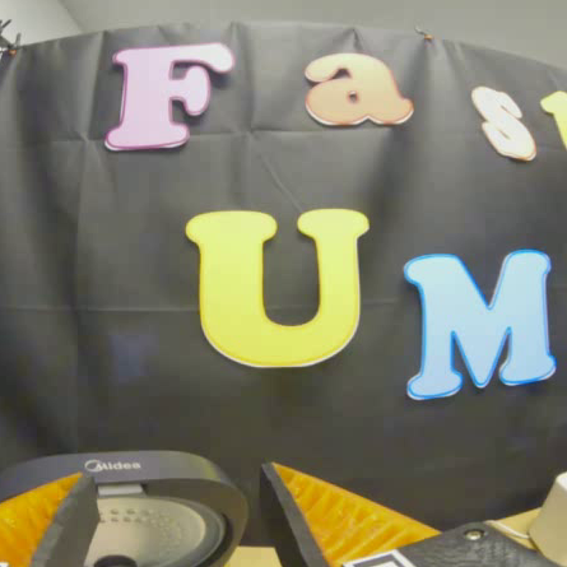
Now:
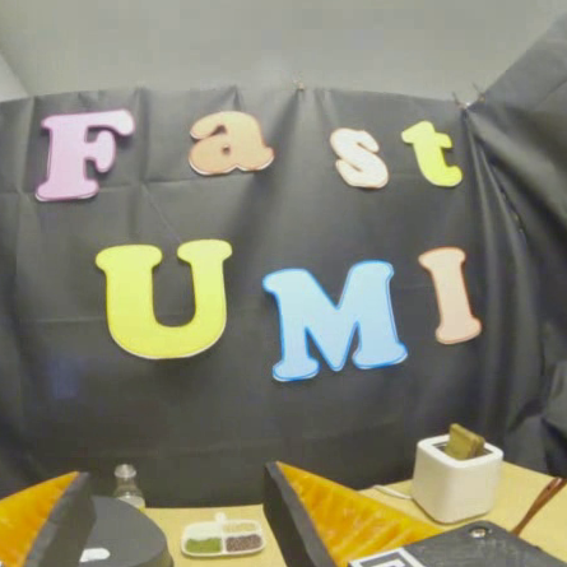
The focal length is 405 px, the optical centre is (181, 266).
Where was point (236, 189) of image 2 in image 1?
[368, 146]
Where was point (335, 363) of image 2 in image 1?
[480, 378]
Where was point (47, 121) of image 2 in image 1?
[121, 56]
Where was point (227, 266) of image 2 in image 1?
[362, 246]
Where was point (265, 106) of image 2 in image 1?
[392, 51]
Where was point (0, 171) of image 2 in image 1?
[60, 114]
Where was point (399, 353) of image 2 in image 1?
[548, 367]
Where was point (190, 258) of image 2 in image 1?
[314, 231]
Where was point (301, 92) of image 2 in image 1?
[429, 41]
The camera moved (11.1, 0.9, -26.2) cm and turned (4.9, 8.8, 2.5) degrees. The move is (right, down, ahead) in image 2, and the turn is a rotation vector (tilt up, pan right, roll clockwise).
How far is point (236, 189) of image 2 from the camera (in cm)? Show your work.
Match in image 1: (368, 146)
Lens distortion: too large to triangulate
Estimated depth ≈ 107.2 cm
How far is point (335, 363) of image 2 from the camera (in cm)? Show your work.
Match in image 1: (480, 378)
Lens distortion: too large to triangulate
Estimated depth ≈ 92.1 cm
